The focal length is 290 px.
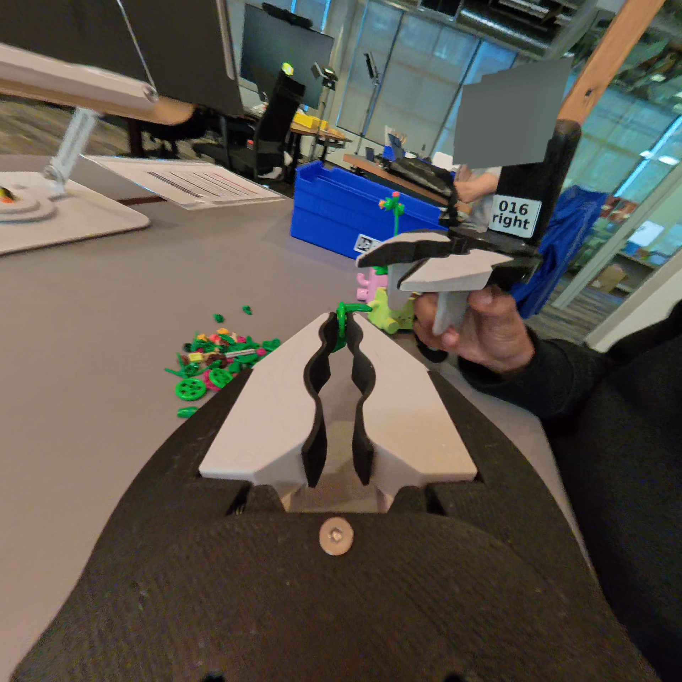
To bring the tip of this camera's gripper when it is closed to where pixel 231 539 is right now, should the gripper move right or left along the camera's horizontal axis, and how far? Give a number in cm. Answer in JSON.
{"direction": "left", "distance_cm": 1.9}

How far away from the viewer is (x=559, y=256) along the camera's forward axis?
161.8 centimetres

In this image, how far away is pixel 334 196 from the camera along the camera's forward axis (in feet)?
1.453

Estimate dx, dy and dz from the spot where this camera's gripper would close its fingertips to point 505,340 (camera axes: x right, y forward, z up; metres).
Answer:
(0.151, 0.110, -0.014)

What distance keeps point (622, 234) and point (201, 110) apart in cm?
414.5

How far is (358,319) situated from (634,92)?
6.949 meters

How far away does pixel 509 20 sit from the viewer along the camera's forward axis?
4.174m

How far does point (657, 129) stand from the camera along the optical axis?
4271 millimetres

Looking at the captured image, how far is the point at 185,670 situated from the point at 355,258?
0.508 meters

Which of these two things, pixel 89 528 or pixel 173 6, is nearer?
pixel 89 528

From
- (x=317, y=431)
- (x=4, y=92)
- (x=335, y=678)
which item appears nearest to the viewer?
(x=335, y=678)

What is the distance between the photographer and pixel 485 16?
13.869 feet

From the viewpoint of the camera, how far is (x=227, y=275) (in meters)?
0.333

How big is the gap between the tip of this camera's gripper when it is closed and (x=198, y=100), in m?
0.342

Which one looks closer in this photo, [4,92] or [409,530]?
[409,530]

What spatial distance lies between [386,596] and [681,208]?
240.31 inches

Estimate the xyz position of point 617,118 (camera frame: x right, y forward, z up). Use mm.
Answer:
(4253, 4407, 3433)

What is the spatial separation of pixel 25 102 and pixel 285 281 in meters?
4.790

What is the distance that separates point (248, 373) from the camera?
9.3cm

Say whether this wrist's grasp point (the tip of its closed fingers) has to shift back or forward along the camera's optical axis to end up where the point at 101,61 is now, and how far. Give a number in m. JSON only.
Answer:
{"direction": "forward", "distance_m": 0.088}

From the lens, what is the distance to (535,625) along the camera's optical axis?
4.1 cm

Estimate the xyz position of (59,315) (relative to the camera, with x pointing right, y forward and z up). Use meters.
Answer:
(-0.211, 0.215, 0.019)

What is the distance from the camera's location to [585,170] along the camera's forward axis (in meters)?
4.799

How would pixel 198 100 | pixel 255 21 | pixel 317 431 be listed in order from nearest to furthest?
1. pixel 317 431
2. pixel 198 100
3. pixel 255 21

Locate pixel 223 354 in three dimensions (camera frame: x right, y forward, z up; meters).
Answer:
(-0.095, 0.232, -0.011)

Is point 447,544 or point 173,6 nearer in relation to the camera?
point 447,544

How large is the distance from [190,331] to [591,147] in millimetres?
6829
